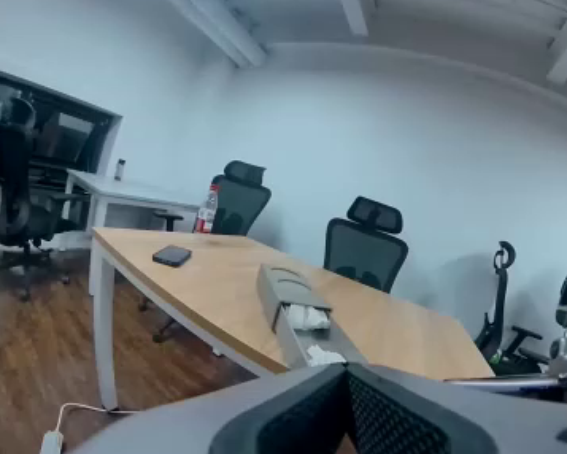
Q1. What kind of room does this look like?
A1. It looks like an office or meeting room with a wood floor and pale walls.

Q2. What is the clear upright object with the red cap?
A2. A plastic bottle

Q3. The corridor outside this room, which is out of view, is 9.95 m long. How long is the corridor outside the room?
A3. The corridor is 9.95 m long.

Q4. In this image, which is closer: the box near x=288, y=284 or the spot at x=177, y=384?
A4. box near x=288, y=284

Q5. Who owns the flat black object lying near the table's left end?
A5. Can't tell from the photo

